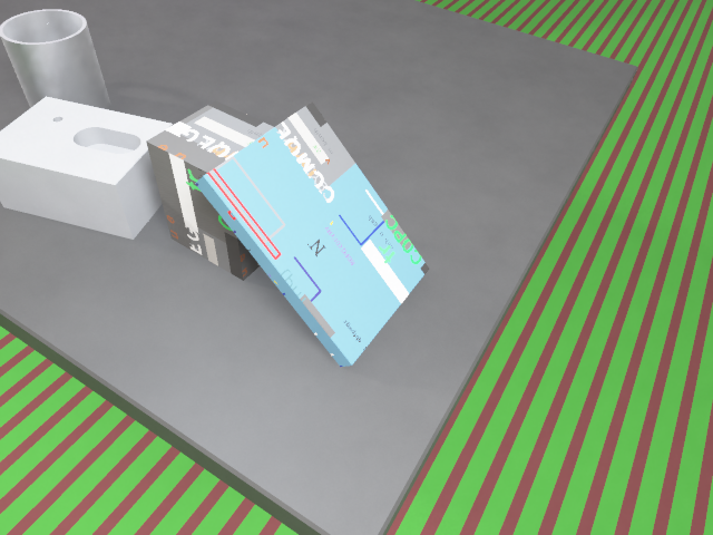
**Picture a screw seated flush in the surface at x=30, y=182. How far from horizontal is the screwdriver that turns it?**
0 deg

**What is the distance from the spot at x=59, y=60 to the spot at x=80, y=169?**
144 mm

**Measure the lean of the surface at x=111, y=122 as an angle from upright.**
90 deg

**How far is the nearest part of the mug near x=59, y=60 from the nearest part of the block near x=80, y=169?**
36 mm

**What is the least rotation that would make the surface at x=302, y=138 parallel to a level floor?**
42 deg

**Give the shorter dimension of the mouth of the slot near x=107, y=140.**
26 mm

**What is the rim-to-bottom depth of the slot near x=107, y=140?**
15 mm

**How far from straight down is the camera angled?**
43 deg

